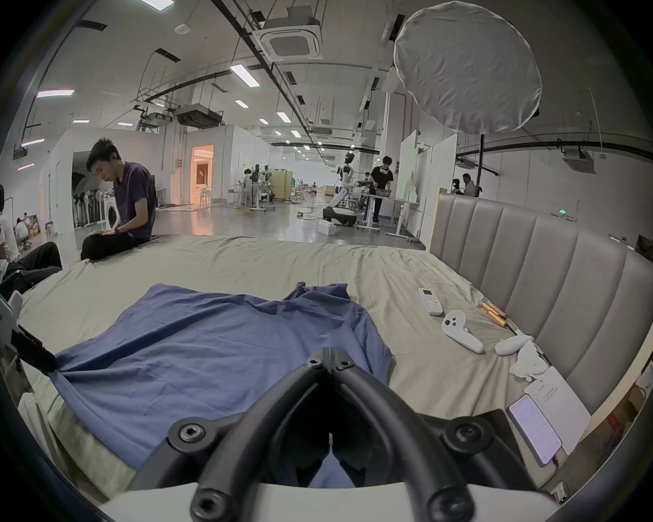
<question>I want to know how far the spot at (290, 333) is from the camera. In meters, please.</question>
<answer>0.394</answer>
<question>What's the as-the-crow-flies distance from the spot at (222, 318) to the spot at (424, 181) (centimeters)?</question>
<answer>373.1</answer>
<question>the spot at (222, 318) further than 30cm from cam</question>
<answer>yes</answer>
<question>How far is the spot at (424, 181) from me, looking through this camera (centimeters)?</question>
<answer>315.7</answer>
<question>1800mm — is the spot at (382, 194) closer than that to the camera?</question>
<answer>no</answer>
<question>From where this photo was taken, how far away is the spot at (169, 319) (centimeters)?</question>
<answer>35.1</answer>
